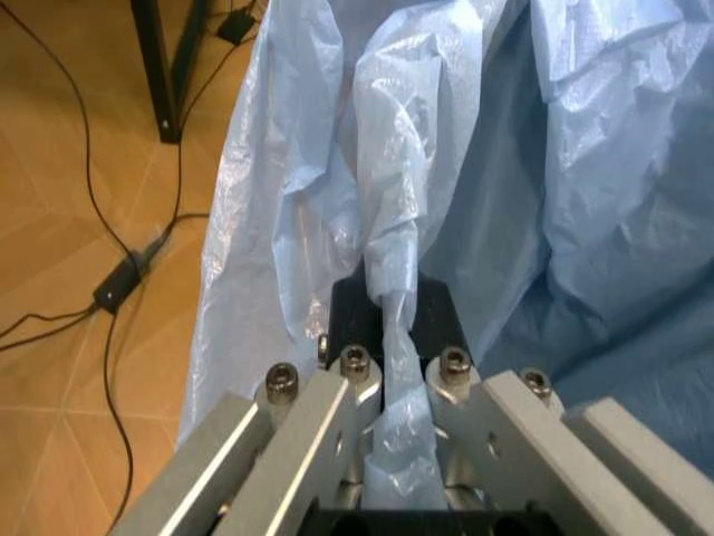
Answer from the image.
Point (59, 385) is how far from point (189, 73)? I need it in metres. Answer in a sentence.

A straight line from point (189, 73) to point (59, 385) would be 0.834 m long.

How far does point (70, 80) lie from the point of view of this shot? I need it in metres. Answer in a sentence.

In camera coordinates, point (70, 80) has a depth of 1.162 m.

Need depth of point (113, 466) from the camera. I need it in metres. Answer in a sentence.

The distance from the camera to point (113, 466) comes out to 0.724 m.

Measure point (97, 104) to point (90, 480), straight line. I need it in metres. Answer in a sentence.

In the real scene, point (97, 104) and point (90, 480) are separated by 0.887 m, point to point.

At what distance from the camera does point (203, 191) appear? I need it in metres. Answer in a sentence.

From where the picture was taken, point (203, 191) is about 1.067 m away.

